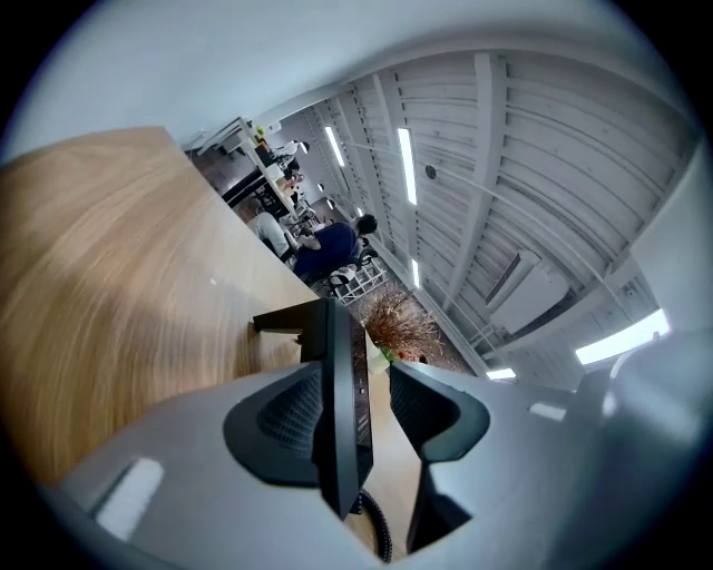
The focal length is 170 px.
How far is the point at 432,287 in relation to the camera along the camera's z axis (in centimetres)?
465.1

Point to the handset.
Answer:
[340,435]

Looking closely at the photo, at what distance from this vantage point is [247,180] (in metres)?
1.210

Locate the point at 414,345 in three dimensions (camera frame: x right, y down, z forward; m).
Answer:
(0.166, 0.178, 0.434)

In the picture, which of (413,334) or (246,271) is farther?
(413,334)

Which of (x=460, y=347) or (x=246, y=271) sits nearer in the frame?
(x=246, y=271)

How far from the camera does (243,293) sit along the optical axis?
183 mm

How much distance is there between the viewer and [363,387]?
18.2 centimetres

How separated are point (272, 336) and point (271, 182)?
4.399 ft

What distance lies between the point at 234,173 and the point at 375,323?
11.878ft

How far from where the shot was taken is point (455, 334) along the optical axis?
13.146 feet

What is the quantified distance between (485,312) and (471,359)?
1.457 m

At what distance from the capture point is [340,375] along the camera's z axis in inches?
4.89

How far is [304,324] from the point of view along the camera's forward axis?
145 mm

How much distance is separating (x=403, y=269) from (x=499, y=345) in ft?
10.531

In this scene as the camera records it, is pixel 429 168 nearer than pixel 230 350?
No

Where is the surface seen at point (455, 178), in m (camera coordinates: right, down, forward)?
(1.527, -1.577, 2.113)

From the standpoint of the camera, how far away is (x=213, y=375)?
0.299 feet
